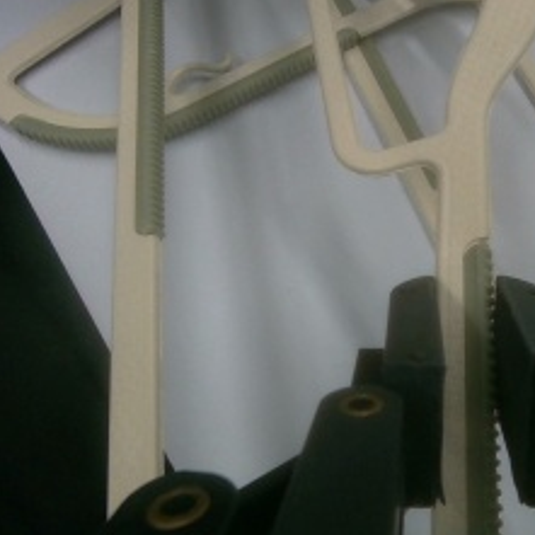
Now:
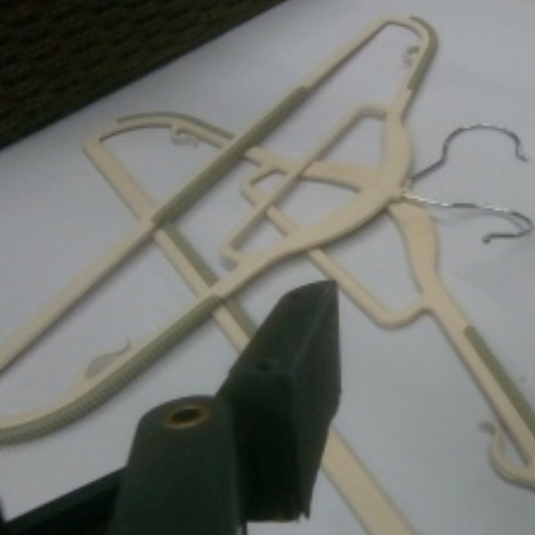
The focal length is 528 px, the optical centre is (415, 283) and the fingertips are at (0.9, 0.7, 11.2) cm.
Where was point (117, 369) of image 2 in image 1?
[213, 92]
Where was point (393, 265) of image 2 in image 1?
out of view
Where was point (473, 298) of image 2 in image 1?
out of view
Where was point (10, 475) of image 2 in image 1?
[72, 186]
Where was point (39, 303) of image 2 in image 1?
out of view
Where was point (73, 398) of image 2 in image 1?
[155, 113]
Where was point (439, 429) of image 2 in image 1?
out of view
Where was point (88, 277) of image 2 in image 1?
out of view
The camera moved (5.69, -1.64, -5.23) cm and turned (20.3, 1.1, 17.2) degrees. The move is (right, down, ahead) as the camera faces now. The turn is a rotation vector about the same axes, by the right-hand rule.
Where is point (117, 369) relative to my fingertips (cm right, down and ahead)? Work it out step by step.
Same point in image 1: (213, 92)
Lens distortion: small
Corrected for the turn = (213, 92) rotated by (-20.3, -1.1, -17.2) degrees = (191, 350)
Disparity in x = 191 - 117 = 74 px
Pixels from centre = 191 - 415 = -224 px
Depth = (focal length * move right - pixels from centre * move ahead) / disparity = (528 * 5.69 - (-224) * (-5.23)) / 74 = (3004.32 - 1171.52) / 74 = 1832.8 / 74 = 24.8 cm
Right of the camera: about -14.2 cm
Down from the camera: about 4.1 cm
From the fingertips = (right, down, depth) - fingertips = (-14.2, 4.1, 24.8) - (0.9, 0.7, 11.2) = (-15.1, 3.4, 13.6) cm
Would the fingertips close on that exact spot? no
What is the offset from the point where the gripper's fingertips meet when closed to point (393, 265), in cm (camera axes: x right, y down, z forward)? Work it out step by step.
Same point in image 1: out of view, so can't triangulate
Depth: about 27.3 cm
Right of the camera = (x - centre x) * depth / focal length = (393 - 415) * 27.3 / 528 = -1.1 cm
Down from the camera = (y - centre y) * depth / focal length = (265 - 283) * 27.3 / 528 = -0.9 cm
From the fingertips = (right, down, depth) - fingertips = (-1.1, -0.9, 27.3) - (0.9, 0.7, 11.2) = (-2.0, -1.6, 16.1) cm
Would the fingertips close on that exact spot? no
